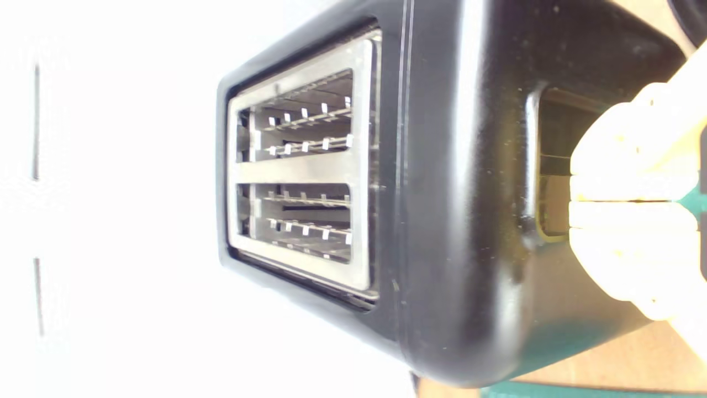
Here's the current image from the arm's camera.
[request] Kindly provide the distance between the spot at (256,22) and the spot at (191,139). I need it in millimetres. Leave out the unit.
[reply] 205
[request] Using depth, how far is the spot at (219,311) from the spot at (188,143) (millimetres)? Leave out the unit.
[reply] 240
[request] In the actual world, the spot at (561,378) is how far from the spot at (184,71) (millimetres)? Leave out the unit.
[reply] 617
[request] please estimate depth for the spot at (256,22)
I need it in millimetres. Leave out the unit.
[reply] 629
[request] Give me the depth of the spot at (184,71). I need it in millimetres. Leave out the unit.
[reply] 605
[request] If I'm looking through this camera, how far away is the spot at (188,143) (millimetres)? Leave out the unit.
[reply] 592
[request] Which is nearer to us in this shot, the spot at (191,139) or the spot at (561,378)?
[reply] spot at (561,378)
